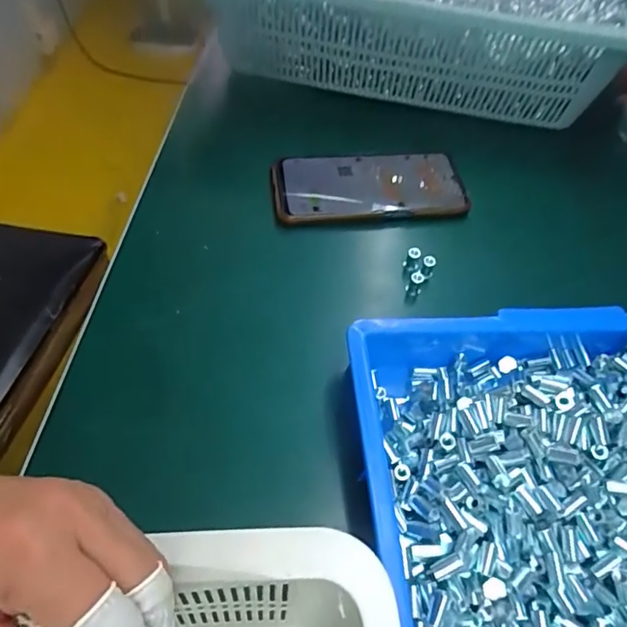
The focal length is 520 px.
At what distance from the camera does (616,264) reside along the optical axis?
599mm

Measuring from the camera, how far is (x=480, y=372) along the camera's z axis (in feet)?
1.182

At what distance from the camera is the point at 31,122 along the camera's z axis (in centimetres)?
151.0

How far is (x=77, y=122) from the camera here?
157.0 centimetres

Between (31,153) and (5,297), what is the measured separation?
989mm

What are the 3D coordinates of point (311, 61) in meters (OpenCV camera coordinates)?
(-0.002, -0.241, 0.499)

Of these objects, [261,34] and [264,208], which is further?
[261,34]

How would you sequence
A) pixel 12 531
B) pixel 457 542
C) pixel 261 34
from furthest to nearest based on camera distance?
1. pixel 261 34
2. pixel 457 542
3. pixel 12 531

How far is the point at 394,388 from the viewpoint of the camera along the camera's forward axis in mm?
360

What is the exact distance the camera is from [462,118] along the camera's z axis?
0.519m

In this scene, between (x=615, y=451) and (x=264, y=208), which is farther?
(x=264, y=208)

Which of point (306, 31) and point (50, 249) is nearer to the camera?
point (306, 31)

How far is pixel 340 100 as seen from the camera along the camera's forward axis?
1.684ft

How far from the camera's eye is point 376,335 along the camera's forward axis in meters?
0.332

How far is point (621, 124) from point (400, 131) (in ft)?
0.800

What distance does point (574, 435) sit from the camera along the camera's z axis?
309 millimetres

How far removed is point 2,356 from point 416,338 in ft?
1.914

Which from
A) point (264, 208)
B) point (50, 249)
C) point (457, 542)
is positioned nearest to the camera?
point (457, 542)

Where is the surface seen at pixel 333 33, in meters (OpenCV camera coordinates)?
(0.018, -0.247, 0.462)

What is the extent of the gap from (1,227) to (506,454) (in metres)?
0.827

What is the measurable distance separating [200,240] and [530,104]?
330 mm

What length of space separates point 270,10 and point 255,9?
2.1 centimetres

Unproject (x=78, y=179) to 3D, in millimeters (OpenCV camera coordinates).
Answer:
(-709, -405, 1577)
